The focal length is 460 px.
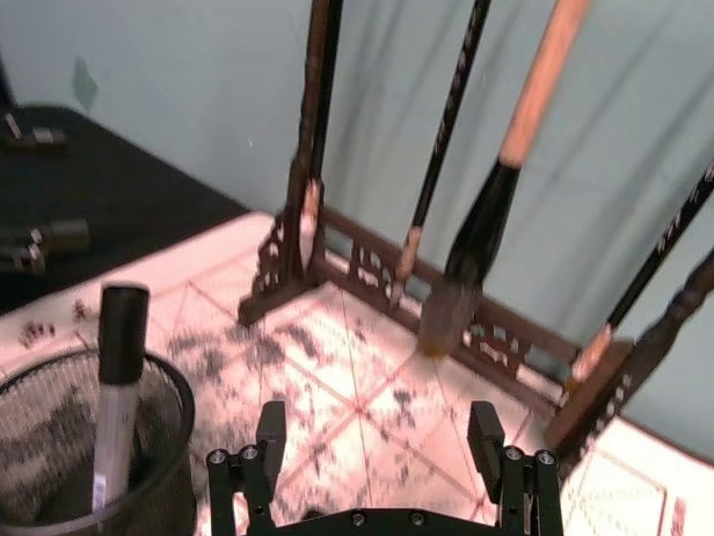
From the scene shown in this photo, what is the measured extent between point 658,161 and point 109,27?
2.244 ft

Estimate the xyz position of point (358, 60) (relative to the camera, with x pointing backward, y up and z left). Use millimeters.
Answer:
(-452, 205, -2)

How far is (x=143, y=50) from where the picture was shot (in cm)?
61.6

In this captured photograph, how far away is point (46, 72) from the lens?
76.5 cm

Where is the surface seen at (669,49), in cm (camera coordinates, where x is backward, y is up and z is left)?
(-32.0, 15.4, -22.0)

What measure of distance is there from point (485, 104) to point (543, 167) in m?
0.07

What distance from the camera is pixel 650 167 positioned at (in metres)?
0.36

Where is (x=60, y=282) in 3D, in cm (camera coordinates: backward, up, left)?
(-43.9, -1.4, 28.7)

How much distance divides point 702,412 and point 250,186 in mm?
571

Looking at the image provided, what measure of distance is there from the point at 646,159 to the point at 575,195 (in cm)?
5.9

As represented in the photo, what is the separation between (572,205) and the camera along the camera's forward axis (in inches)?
15.85

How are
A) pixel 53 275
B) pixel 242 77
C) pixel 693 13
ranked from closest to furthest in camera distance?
1. pixel 693 13
2. pixel 53 275
3. pixel 242 77

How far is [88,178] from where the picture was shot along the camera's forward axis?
599mm

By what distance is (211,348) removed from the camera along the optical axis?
1.289 ft

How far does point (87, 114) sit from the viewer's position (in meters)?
0.77

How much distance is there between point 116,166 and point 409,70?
427mm

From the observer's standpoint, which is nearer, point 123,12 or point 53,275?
point 53,275

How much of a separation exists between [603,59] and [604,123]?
0.05m

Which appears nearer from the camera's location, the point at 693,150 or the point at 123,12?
the point at 693,150

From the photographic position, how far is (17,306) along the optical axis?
1.364ft

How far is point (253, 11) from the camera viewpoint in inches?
19.74

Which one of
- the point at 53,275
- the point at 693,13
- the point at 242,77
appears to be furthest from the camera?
the point at 242,77
